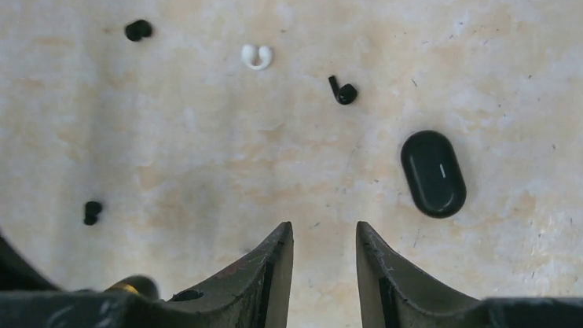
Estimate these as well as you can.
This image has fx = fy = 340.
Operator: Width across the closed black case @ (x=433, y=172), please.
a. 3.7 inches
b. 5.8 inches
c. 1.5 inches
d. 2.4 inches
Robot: c
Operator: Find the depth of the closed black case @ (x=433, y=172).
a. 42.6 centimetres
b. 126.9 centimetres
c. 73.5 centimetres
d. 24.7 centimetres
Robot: d
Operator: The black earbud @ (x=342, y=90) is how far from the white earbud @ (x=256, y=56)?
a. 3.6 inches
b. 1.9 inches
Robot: a
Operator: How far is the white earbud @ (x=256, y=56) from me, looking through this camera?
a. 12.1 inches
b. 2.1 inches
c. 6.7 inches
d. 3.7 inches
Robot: a
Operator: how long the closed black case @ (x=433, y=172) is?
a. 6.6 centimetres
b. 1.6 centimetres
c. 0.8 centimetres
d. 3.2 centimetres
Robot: a
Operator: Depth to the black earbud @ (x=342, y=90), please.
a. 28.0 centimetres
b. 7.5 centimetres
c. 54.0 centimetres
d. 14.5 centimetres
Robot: a
